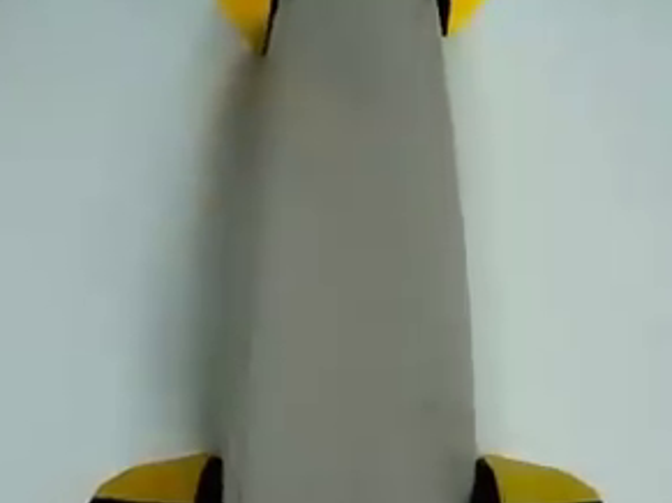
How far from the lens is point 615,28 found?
18.8cm

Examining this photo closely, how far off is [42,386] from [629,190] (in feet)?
0.687

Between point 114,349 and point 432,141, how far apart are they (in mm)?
109

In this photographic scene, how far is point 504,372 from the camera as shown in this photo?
130 mm

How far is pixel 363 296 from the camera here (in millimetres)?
107

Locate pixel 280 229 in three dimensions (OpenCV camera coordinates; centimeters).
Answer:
(-1.3, -0.5, 11.4)

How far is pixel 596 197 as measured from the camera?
15.2 centimetres

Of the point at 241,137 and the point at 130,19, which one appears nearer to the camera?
the point at 241,137

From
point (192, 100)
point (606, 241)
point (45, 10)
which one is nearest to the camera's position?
point (606, 241)

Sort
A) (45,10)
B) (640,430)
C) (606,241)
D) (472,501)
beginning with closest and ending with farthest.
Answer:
(472,501) < (640,430) < (606,241) < (45,10)

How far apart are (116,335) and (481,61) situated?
0.163 metres

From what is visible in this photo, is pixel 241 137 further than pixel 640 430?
Yes

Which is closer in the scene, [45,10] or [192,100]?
[192,100]

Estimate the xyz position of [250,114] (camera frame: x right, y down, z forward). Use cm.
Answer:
(-3.0, -4.8, 16.4)

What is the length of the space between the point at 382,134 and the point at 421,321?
50 mm

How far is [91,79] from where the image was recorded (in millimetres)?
173

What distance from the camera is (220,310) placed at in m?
0.137

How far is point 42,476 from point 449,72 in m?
0.197

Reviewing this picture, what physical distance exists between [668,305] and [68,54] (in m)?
0.258

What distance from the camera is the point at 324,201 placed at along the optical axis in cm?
11.6

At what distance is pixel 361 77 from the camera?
131 millimetres

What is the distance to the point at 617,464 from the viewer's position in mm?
119

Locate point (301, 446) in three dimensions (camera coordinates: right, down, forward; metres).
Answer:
(-0.007, 0.040, 0.094)
